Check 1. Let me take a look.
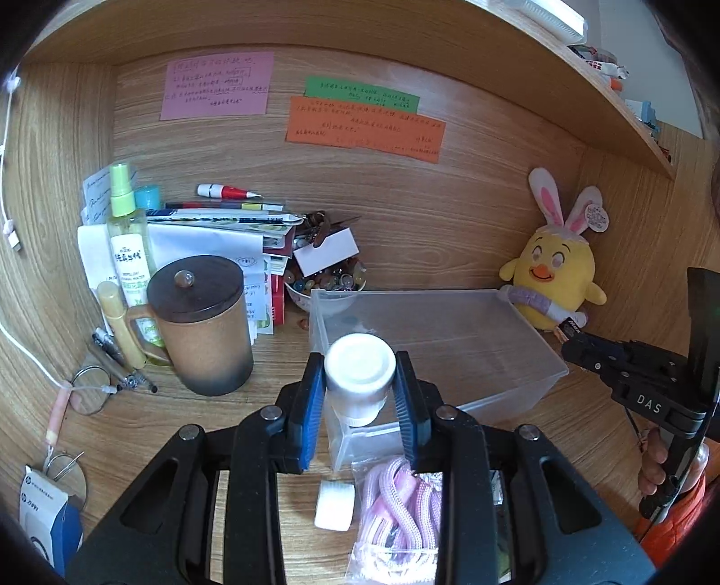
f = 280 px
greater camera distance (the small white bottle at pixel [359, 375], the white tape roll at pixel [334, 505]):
white tape roll
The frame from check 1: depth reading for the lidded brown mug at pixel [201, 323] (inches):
7.2
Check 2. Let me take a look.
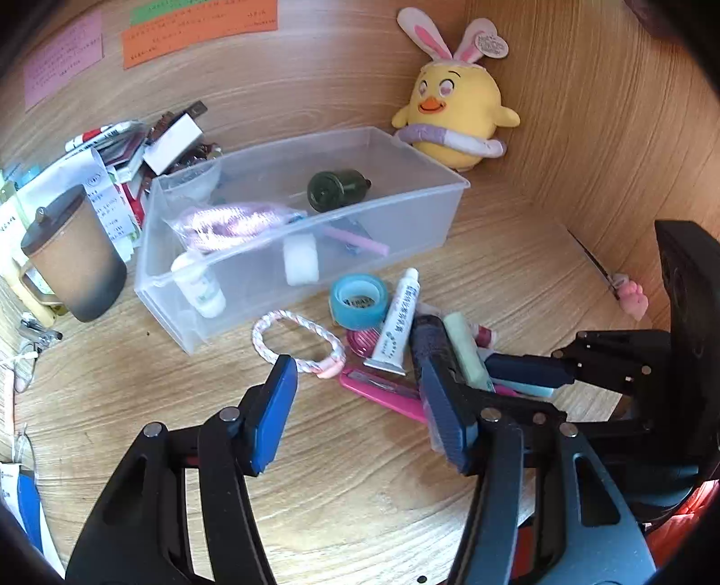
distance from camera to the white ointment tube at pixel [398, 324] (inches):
6.7
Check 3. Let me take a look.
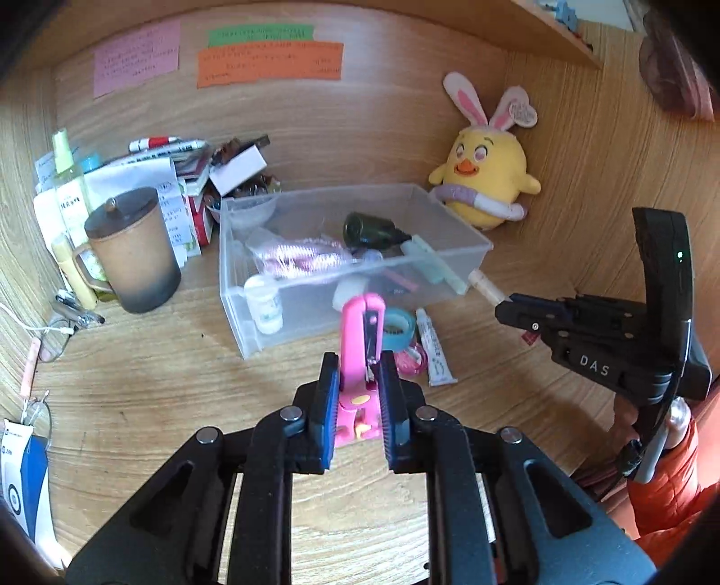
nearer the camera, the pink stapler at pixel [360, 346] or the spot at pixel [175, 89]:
pink stapler at pixel [360, 346]
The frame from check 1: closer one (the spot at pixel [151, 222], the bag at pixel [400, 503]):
bag at pixel [400, 503]
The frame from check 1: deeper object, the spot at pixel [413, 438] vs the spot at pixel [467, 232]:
spot at pixel [467, 232]
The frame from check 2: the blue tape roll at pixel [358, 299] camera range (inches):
7.5
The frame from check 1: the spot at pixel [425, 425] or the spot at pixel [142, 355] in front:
spot at pixel [425, 425]
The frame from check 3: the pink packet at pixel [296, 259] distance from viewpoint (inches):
8.0
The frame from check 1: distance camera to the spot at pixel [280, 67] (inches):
9.5
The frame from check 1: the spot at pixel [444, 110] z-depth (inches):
12.1
